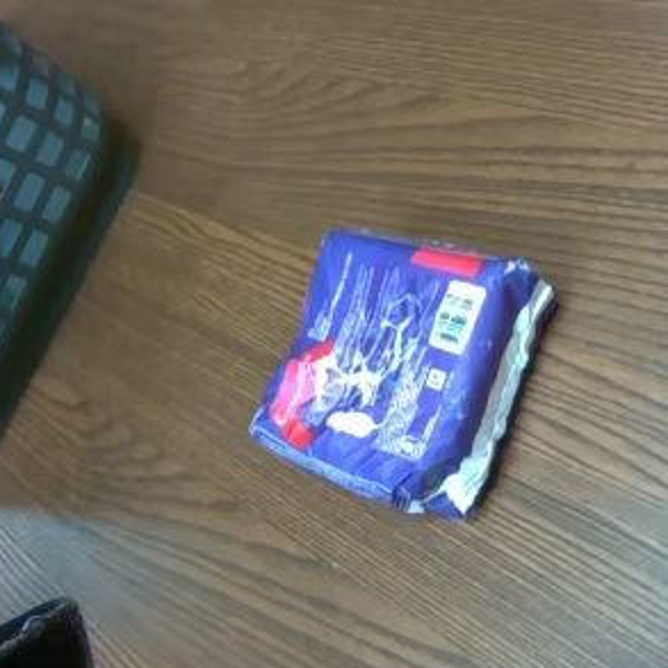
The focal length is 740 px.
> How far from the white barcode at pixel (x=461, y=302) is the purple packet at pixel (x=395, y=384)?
~50 millimetres
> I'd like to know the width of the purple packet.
~120 millimetres
